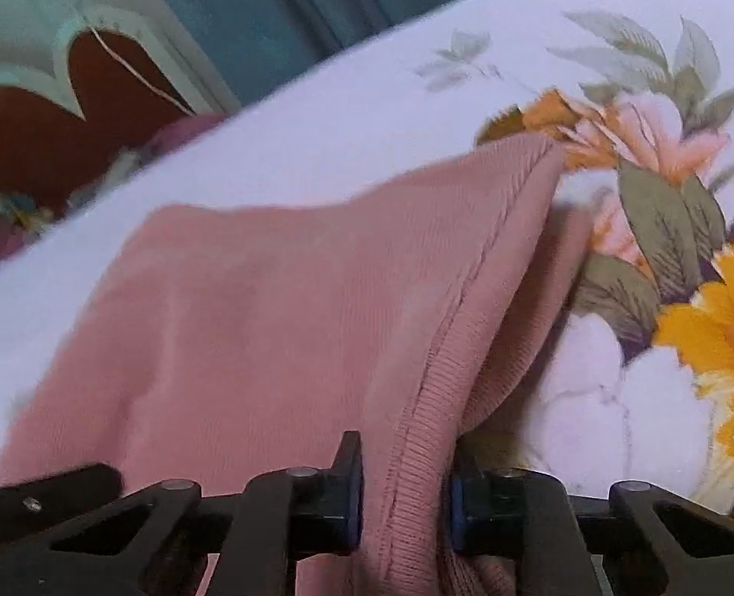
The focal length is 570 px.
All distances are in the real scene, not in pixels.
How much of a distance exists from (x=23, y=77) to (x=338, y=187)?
5.587ft

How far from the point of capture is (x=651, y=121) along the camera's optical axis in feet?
0.733

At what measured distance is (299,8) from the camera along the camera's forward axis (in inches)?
47.18

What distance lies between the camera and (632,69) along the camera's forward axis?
250 mm

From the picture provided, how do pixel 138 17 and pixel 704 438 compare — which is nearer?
pixel 704 438

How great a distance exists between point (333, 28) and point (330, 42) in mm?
39

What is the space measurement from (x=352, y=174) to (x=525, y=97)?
10.6 centimetres

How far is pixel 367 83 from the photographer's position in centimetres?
38.6

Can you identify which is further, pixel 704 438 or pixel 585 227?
pixel 585 227

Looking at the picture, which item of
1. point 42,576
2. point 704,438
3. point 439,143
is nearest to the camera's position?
point 42,576

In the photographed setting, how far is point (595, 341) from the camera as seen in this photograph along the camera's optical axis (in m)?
0.179

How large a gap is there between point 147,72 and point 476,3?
1312 millimetres

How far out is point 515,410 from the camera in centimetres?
17.6

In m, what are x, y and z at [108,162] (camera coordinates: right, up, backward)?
(-0.836, 0.436, -1.662)

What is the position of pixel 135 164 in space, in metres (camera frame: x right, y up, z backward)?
(-0.661, 0.379, -1.496)

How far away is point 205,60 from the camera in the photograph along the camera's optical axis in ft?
4.669

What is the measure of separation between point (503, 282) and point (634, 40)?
0.695 feet

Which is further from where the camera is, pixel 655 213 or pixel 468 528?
pixel 655 213

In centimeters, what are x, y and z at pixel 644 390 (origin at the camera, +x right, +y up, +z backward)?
(8.5, -2.8, -15.9)

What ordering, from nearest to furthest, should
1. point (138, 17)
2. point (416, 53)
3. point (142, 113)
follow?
1. point (416, 53)
2. point (138, 17)
3. point (142, 113)

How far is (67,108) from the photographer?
5.039 ft

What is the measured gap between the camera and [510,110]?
0.282m

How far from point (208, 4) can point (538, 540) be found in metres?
1.423
